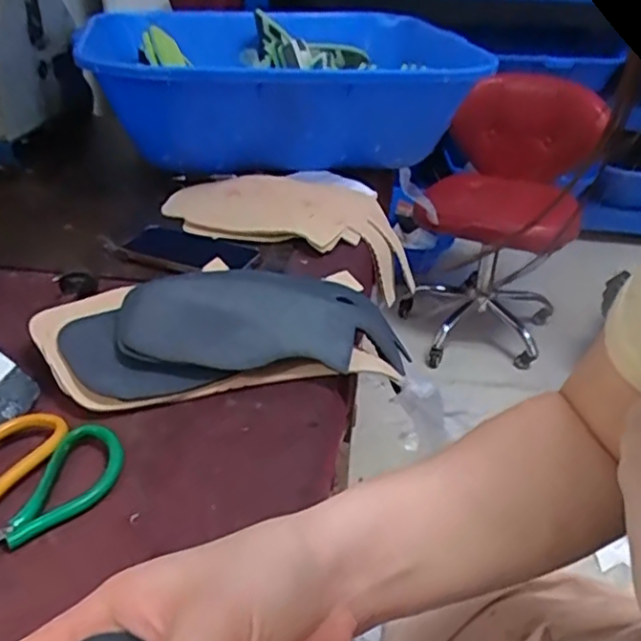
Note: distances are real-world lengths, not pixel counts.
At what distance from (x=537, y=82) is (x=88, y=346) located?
1.536 m

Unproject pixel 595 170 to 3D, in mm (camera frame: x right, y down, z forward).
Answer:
(812, -443, 1967)

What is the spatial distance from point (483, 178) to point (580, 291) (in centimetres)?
43.7

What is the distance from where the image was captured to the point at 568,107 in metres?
1.743

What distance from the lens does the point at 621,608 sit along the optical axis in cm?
42.9

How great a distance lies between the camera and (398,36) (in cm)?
120.8

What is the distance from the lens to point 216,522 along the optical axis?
0.455 meters

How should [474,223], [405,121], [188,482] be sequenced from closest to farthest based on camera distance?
1. [188,482]
2. [405,121]
3. [474,223]

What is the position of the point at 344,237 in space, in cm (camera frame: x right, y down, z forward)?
(2.9, -10.2, 81.9)

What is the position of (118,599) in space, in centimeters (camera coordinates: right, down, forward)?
(-6.9, 9.5, 22.8)

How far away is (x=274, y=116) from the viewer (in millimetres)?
895

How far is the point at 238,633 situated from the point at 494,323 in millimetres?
1678

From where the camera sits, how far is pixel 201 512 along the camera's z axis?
459mm

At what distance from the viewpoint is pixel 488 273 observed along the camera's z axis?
6.115ft

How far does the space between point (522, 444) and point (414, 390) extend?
11.47 inches

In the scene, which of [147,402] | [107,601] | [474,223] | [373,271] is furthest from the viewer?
[474,223]

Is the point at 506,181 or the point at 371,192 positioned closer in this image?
the point at 371,192

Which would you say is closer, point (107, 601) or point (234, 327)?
point (107, 601)

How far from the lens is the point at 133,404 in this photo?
535mm

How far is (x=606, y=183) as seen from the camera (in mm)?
2110

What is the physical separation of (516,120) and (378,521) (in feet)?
5.360

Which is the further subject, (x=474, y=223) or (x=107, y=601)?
(x=474, y=223)

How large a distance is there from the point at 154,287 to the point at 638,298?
0.424 m
